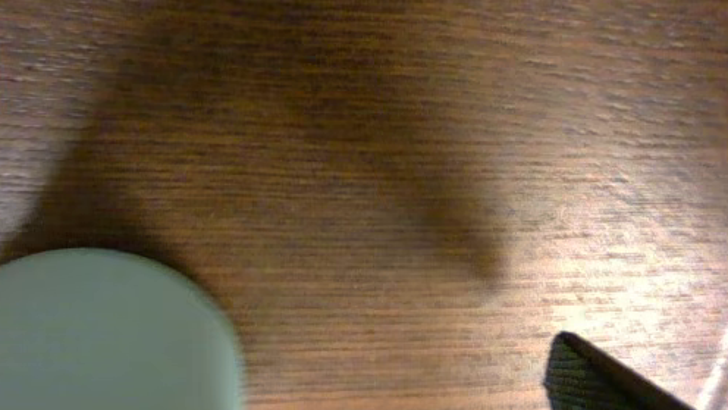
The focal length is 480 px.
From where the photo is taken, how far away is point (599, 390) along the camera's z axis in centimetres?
7.5

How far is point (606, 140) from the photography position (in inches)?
3.70

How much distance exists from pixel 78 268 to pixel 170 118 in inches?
1.30

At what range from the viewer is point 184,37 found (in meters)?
0.081

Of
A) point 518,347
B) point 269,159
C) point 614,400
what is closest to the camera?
point 614,400

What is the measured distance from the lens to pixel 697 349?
0.398ft

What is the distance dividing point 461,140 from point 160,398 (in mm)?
69

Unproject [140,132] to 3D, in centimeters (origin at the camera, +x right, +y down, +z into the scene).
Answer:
(-4.1, -1.3, 8.8)

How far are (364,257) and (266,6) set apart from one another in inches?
2.09

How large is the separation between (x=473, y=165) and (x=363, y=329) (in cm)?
4.6

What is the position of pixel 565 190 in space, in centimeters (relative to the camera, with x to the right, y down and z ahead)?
(4.2, -0.3, 9.8)

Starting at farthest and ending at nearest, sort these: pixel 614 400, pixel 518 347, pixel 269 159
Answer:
1. pixel 518 347
2. pixel 269 159
3. pixel 614 400

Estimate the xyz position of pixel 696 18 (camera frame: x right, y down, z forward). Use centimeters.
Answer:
(6.1, -3.4, 8.4)

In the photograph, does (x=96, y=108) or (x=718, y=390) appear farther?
(x=718, y=390)

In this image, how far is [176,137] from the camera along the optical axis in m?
0.089

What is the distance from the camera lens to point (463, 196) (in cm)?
9.8

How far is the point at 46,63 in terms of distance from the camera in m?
0.082

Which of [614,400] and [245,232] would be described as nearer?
[614,400]

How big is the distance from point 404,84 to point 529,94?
24 mm

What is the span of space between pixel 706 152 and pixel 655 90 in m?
0.020

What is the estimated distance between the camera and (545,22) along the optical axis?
83 mm

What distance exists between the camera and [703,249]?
0.352ft

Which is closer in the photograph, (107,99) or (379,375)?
(107,99)
